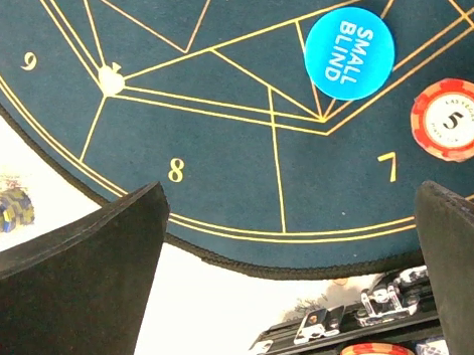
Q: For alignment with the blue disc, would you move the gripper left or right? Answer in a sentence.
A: Relative to my fingers, the blue disc is on my right.
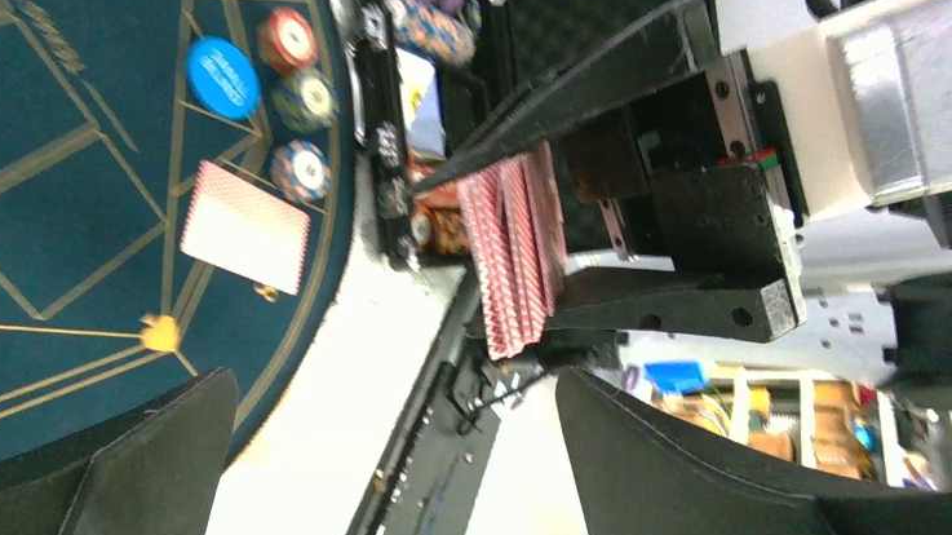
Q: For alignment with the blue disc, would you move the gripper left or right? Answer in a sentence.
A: Relative to my fingers, the blue disc is on my left.
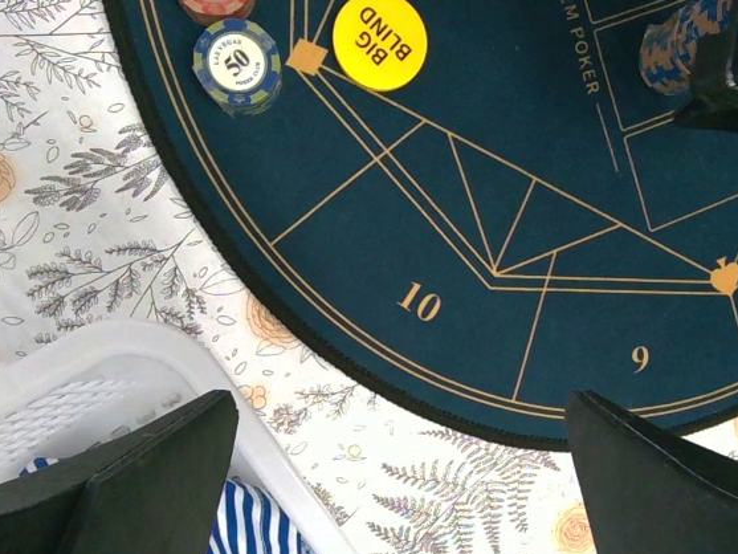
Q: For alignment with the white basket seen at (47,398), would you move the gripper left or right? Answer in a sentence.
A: Relative to my fingers, the white basket seen at (47,398) is on my left.
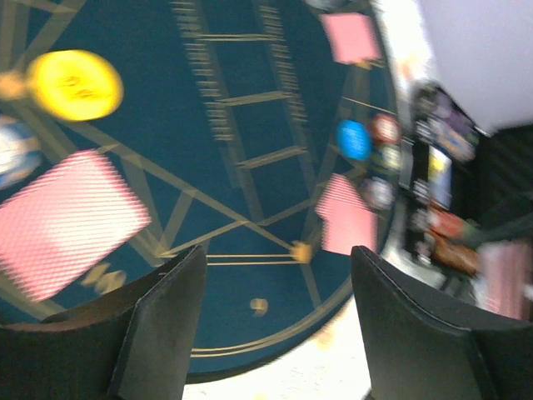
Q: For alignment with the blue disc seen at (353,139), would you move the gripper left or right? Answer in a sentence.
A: Relative to my fingers, the blue disc seen at (353,139) is on my right.
